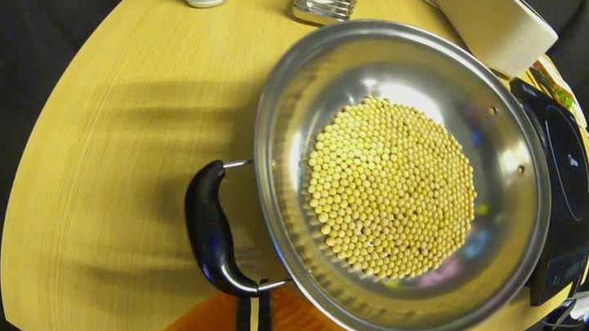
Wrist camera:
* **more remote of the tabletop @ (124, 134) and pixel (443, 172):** Pixel (443, 172)
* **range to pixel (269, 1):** 30.6 centimetres
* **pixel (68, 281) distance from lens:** 13.3 centimetres
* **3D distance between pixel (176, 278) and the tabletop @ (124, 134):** 14.7 centimetres
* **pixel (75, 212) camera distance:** 15.8 centimetres
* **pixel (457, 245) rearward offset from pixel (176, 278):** 4.3 centimetres
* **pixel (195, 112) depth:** 21.7 centimetres
